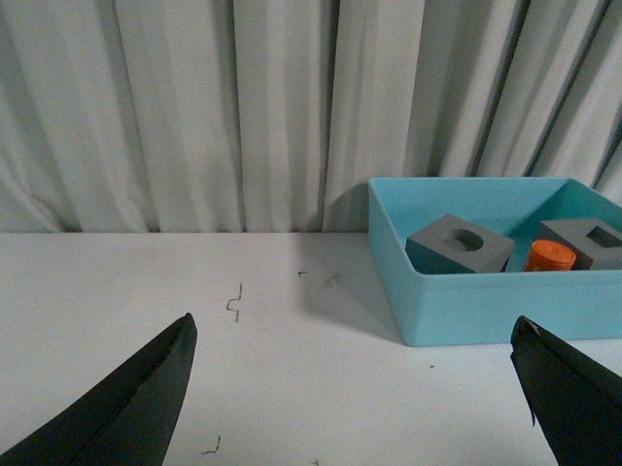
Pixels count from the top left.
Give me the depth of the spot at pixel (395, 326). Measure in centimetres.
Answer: 45 centimetres
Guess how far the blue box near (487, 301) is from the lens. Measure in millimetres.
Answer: 382 millimetres
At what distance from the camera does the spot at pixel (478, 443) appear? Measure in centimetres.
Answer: 33 centimetres
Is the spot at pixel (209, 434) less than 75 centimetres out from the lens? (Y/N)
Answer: Y
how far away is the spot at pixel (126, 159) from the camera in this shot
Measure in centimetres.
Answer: 54 centimetres
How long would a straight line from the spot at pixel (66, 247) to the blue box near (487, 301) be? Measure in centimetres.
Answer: 57 centimetres
